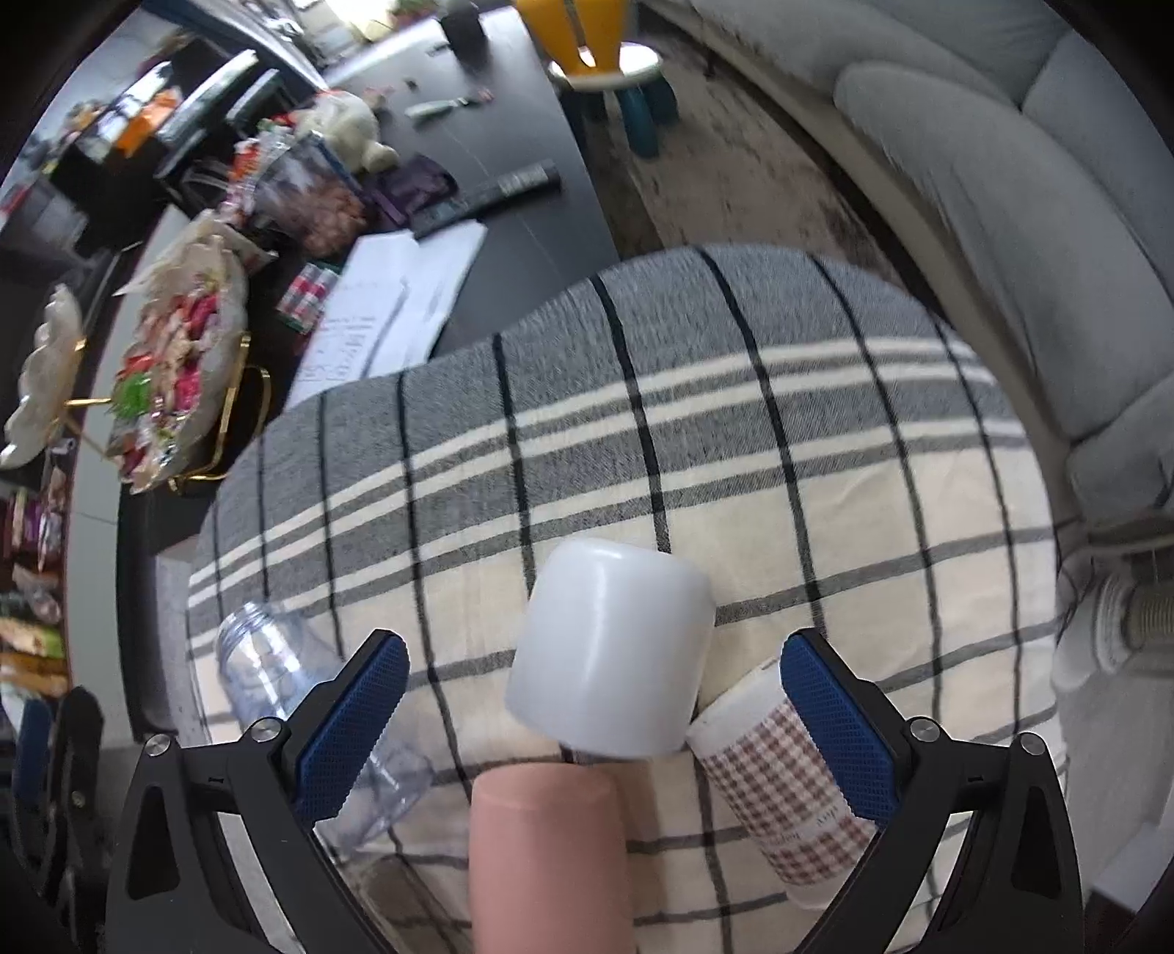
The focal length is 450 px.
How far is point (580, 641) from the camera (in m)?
0.129
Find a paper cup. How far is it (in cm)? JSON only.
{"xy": [752, 743], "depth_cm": 12.6}
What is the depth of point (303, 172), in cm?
30.5
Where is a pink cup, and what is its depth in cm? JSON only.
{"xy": [548, 856], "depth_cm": 12.2}
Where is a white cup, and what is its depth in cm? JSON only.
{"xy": [605, 677], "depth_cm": 12.5}
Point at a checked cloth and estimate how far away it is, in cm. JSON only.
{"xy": [756, 412], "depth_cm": 19.4}
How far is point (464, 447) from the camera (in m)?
0.216
